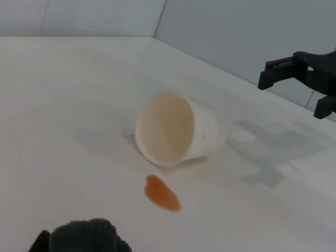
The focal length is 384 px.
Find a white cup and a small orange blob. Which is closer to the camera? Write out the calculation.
White cup: at (175, 128), depth ≈ 39.0 cm
Small orange blob: at (163, 193), depth ≈ 33.8 cm
Comparison: 33.8 < 39.0
Closer to the camera: small orange blob
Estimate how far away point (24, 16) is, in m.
0.604
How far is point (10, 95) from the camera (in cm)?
40.5
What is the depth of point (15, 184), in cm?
28.1
